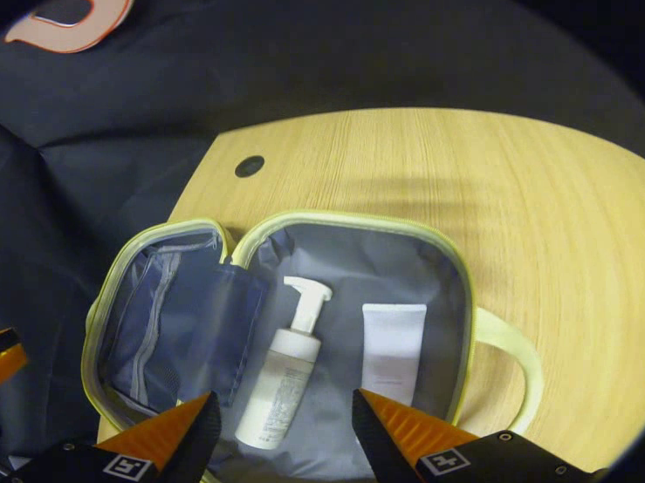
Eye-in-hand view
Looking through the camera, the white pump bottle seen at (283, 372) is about 20.1 cm away.
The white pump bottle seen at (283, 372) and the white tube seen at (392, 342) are 9.4 cm apart.
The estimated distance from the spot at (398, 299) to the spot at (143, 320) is 30.7 cm.
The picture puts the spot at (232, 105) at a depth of 41.6 cm.
